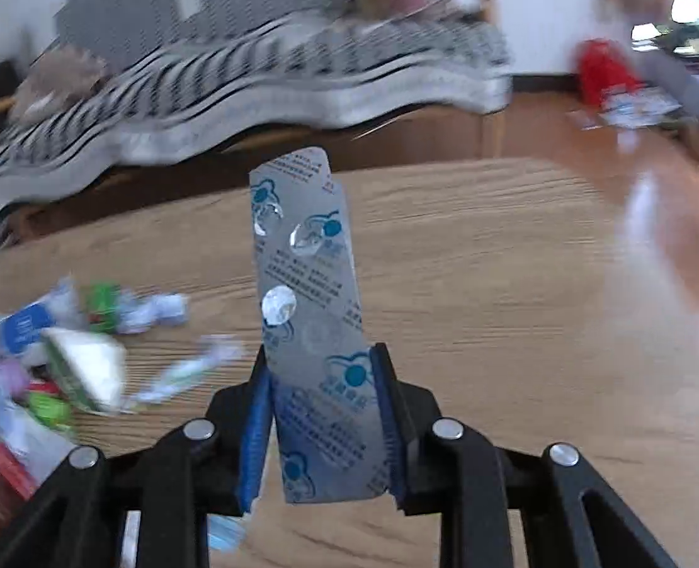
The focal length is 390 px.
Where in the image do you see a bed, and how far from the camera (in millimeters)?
(260,79), 831 millimeters

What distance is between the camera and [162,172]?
3.118ft

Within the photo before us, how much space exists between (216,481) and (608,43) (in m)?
2.446

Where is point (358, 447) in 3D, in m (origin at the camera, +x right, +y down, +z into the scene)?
(0.003, 0.043, 0.095)

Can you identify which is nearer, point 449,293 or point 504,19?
point 449,293

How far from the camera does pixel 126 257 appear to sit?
0.421 meters

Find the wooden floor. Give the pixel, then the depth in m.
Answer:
[542,128], 1.448 m

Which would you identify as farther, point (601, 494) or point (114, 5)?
point (114, 5)

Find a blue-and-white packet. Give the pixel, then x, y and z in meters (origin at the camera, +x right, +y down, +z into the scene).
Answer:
[28, 328], at (-0.326, 0.051, 0.293)

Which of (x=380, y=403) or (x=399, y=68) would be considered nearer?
(x=380, y=403)

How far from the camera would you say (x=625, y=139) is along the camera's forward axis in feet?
4.490

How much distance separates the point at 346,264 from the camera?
0.387 feet

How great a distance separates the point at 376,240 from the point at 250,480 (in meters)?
0.334

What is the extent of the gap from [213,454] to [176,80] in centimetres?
105.8

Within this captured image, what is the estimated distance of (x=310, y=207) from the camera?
0.129m

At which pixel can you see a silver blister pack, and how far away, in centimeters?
[309,303], 11.6 centimeters

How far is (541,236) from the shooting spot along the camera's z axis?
1.222ft

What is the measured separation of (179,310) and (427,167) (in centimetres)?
34.2

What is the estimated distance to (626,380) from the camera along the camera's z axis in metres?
0.254

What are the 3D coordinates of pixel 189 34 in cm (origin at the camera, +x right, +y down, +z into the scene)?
(-57.4, -91.2, 111.6)

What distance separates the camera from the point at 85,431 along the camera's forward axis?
26.7 centimetres
